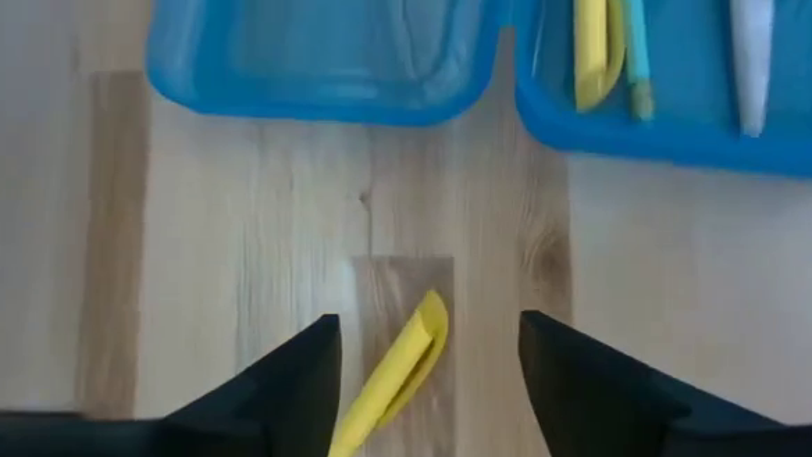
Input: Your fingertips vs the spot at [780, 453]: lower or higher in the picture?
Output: higher
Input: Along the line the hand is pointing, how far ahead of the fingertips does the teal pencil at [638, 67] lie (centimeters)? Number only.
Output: 8.7
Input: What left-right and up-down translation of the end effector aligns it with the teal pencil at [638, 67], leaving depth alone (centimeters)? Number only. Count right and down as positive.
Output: [8.4, -6.5]
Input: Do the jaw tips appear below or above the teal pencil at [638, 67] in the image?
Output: below
